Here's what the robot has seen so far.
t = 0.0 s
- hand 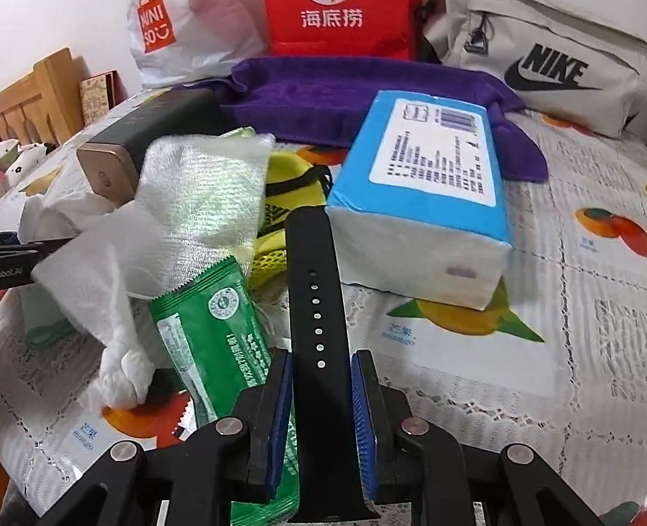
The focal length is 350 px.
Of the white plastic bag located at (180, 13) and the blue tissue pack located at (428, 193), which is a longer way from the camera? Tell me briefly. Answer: The farther one is the white plastic bag.
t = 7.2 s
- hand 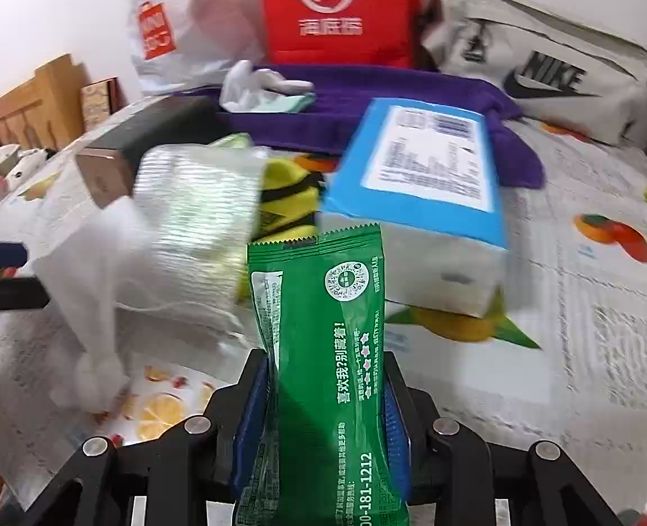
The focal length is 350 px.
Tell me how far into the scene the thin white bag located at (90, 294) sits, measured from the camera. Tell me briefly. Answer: Maybe 15.3 centimeters.
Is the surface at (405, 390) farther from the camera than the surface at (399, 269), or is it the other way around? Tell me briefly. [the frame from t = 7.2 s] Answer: The surface at (399, 269) is further.
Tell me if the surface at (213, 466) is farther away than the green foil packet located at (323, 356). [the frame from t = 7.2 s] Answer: no
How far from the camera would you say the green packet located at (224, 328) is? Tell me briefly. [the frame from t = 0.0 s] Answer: Roughly 15.6 centimeters.
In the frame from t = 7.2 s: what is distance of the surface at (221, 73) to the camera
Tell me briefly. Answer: 48.3 centimeters or so.
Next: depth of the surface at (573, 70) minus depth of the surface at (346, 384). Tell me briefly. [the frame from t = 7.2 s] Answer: The surface at (573, 70) is 20.6 centimeters farther back.
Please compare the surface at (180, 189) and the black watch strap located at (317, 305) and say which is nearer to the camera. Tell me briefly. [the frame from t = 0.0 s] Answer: It's the black watch strap located at (317, 305).
